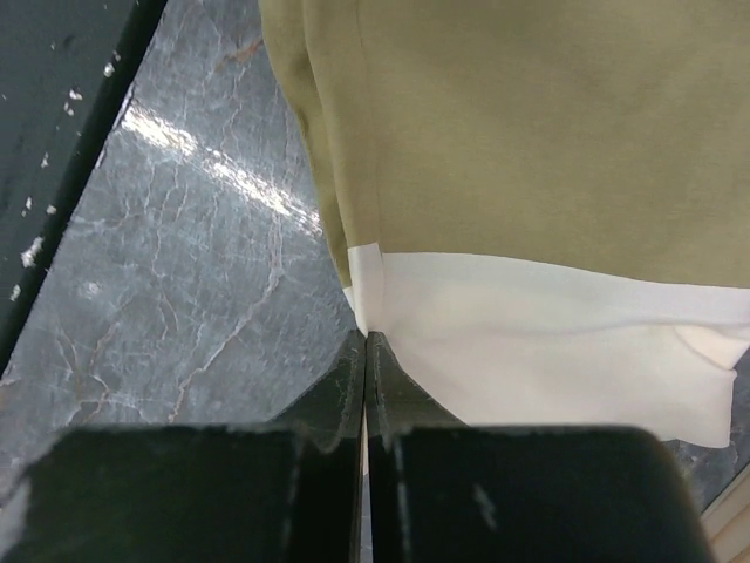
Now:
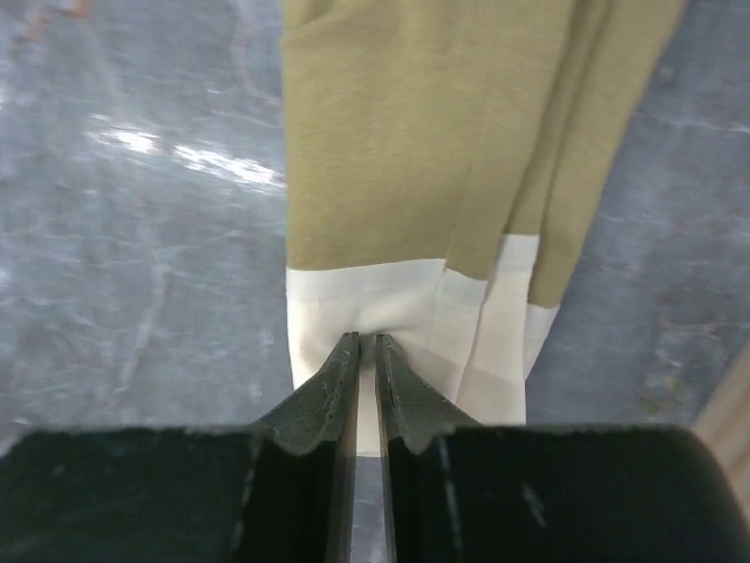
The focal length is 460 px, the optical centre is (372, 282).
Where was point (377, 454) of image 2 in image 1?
hidden
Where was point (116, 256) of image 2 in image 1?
[241, 250]
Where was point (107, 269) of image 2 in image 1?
[228, 259]
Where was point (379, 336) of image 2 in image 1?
moved
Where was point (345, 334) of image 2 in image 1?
moved
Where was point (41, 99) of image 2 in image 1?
[227, 107]
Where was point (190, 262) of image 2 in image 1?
[304, 271]
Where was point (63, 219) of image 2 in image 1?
[206, 209]
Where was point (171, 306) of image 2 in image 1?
[274, 306]
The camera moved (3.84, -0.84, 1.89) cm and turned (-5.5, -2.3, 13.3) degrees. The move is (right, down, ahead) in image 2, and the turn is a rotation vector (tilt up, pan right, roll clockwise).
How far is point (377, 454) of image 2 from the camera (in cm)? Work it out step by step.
Match in image 1: hidden, so can't triangulate
Depth ≈ 16.9 cm
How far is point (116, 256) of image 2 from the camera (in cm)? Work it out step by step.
Match in image 1: (241, 250)
Lens distortion: small
Without the rotation = (241, 250) rotated by (5.5, 2.3, -13.3) degrees = (251, 235)
Shift in x = 251 - 116 = 135 px
Pixels from centre = 251 - 372 = -121 px
Depth = (focal length · move right - pixels from centre · move ahead) / shift = (460 · 3.84 - (-121) · 1.89) / 135 = (1766.4 - (-228.69)) / 135 = 1995.09 / 135 = 14.8 cm
